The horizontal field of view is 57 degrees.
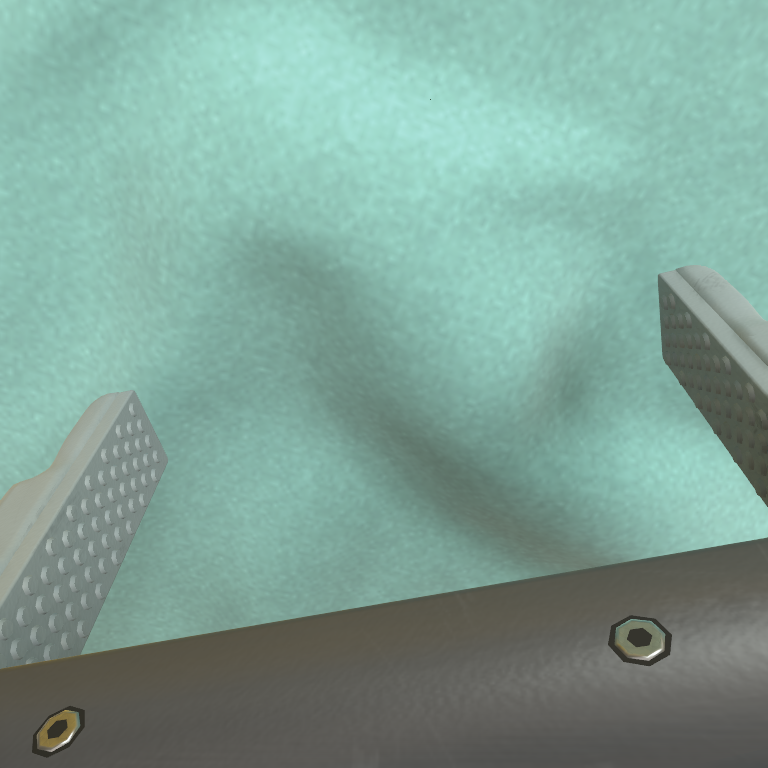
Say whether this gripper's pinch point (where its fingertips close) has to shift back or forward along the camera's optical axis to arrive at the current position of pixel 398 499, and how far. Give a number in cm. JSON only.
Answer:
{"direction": "forward", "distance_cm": 4.0}

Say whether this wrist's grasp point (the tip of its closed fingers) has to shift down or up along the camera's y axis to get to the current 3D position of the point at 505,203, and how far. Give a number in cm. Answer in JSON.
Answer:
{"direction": "up", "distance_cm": 3.4}

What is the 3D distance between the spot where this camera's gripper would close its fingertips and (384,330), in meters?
0.009

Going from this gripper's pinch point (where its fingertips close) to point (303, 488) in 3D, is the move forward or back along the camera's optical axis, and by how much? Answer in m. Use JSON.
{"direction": "forward", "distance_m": 0.037}

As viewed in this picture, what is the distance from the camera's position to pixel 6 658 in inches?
3.97

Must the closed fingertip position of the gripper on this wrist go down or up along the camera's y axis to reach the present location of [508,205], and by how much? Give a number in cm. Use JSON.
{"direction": "up", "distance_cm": 3.4}

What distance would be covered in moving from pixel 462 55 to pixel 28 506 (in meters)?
0.11

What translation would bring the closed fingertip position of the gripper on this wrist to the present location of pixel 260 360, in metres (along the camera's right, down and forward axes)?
(-0.031, -0.003, 0.016)

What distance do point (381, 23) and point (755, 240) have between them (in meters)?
0.09

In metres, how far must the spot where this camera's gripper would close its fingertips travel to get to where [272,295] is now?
0.03

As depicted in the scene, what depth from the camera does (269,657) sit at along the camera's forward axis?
2.53 inches

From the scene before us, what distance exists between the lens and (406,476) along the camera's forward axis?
18.7cm

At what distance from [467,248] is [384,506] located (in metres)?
0.08

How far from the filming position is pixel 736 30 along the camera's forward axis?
0.14m

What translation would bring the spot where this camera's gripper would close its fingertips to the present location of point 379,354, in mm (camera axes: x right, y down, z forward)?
(-3, -4, 4)

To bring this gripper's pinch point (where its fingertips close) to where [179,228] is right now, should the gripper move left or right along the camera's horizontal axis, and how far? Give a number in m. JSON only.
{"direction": "left", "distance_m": 0.044}

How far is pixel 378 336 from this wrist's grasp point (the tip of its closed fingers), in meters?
0.009

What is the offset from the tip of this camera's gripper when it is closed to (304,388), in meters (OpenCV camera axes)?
(-0.021, 0.003, 0.020)

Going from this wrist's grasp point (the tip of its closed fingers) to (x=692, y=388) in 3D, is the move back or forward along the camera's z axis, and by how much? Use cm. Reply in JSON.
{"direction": "back", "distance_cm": 1.9}

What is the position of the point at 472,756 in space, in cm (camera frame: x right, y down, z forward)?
(0.6, 2.7, 5.2)
